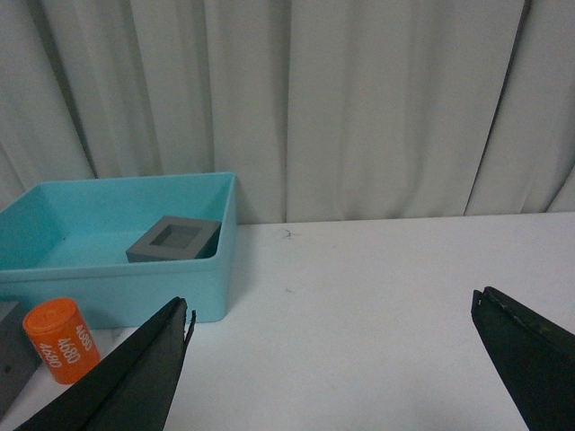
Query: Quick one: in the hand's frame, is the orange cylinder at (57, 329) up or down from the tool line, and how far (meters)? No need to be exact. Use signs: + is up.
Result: -0.19
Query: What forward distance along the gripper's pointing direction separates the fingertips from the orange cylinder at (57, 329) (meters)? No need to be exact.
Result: 0.16
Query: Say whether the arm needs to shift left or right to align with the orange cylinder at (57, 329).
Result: left
